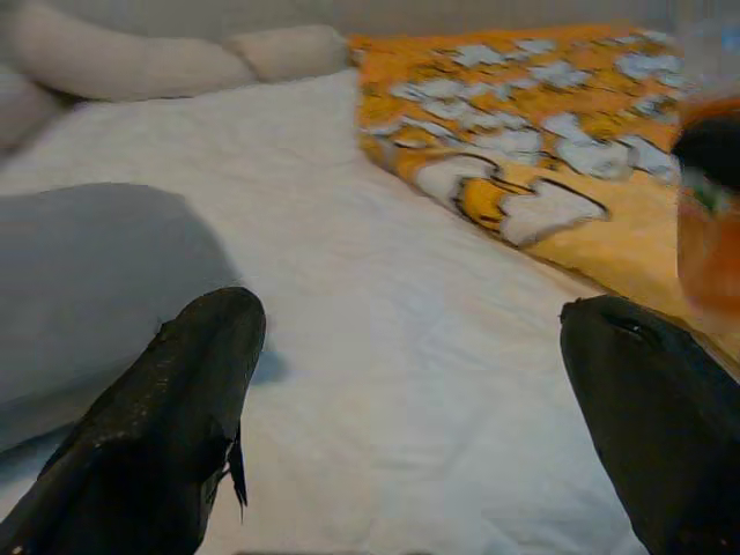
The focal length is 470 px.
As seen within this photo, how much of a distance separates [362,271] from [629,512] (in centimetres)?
43.1

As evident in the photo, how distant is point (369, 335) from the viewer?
42.7 cm

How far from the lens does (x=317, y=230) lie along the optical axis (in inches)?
22.50

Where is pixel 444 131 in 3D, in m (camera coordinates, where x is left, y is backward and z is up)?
(-0.114, -0.760, 0.241)

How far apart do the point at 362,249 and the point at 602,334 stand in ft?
1.50

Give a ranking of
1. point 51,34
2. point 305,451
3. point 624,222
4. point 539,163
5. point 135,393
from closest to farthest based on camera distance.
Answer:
point 135,393, point 305,451, point 624,222, point 539,163, point 51,34

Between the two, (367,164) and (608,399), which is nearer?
(608,399)

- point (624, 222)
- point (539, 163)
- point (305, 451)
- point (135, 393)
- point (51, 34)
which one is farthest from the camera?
point (51, 34)

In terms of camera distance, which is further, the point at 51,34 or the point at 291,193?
the point at 51,34

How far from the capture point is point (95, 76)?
0.97 metres

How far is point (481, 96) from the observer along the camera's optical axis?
871 millimetres

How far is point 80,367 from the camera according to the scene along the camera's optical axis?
0.30 metres

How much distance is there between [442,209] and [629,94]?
19.80 inches

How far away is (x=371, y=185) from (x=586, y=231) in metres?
0.30

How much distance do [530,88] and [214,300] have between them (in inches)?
36.93

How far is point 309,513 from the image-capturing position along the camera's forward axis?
31.6 centimetres

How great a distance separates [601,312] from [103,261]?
35.3 centimetres

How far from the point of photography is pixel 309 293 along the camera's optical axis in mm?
480

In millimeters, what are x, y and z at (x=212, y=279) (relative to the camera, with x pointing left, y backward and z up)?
(125, -365, 1)

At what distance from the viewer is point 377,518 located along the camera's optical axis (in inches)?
12.34

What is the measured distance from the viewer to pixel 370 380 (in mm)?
388

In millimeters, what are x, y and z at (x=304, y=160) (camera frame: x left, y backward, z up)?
(108, -740, 189)

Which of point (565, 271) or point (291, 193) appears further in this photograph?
point (291, 193)
